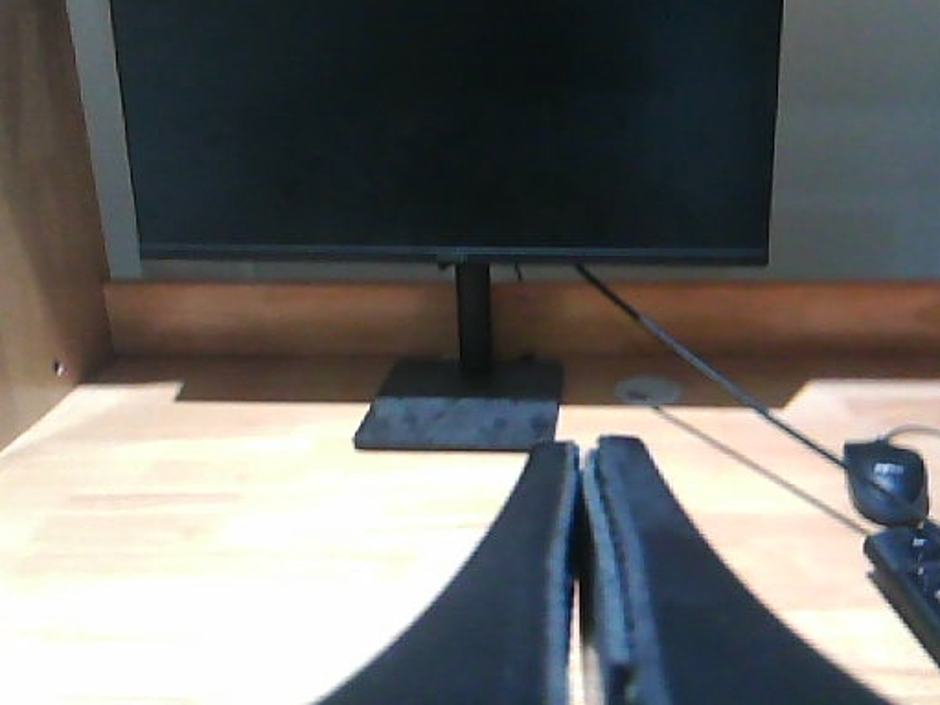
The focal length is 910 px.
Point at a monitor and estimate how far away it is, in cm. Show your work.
Location: (468, 69)
Edge pixels: (129, 158), (773, 158)
Size in the image = 773 − 129 = 644 px
Physical size ≈ 52.0 cm
Depth = focal length × physical size / size in the image = 910 × 52.0 / 644 = 73.5 cm
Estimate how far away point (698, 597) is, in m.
0.079
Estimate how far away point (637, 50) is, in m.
0.721
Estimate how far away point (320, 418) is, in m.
0.823
